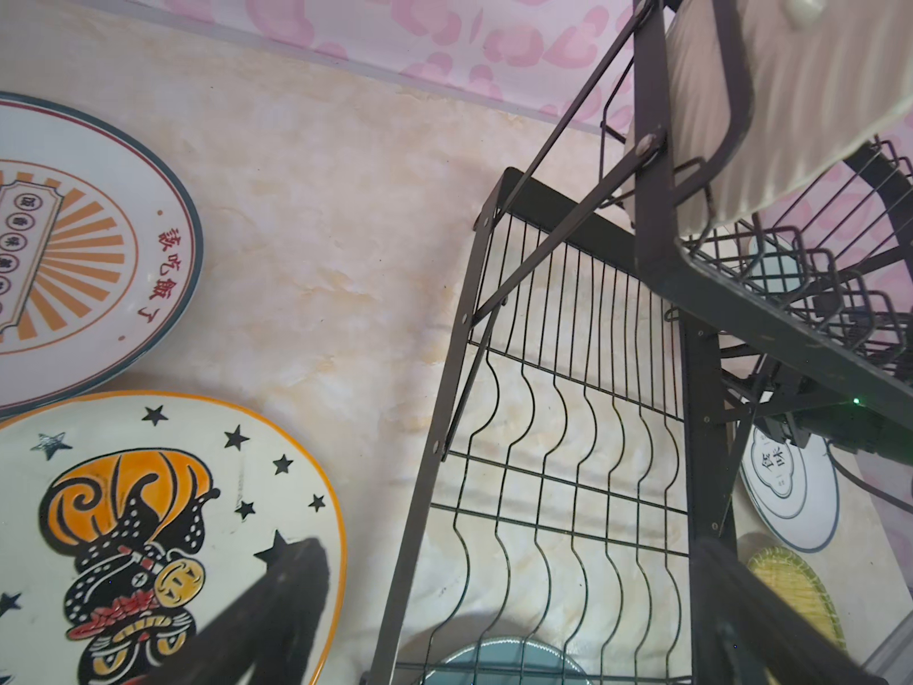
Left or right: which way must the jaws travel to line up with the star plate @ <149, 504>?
Left.
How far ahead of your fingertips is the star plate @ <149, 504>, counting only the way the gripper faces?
4 inches.
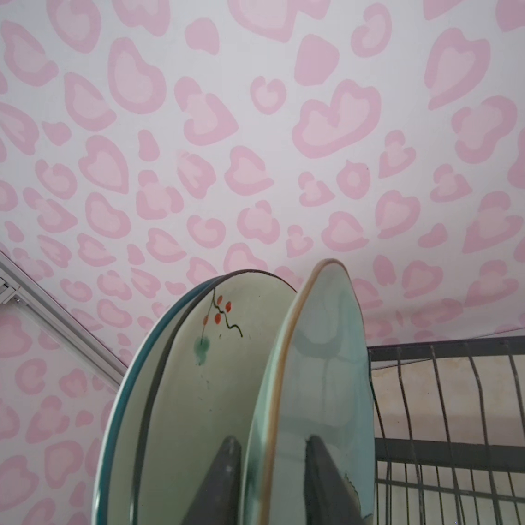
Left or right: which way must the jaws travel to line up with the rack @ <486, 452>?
Right.
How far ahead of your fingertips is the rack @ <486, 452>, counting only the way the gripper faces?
6 inches.
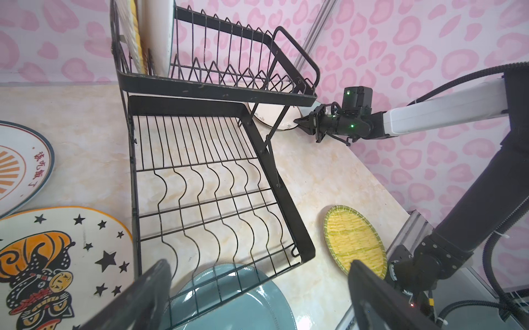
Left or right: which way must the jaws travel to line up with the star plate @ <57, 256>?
Left.
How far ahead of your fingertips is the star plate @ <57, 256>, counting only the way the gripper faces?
5 inches.
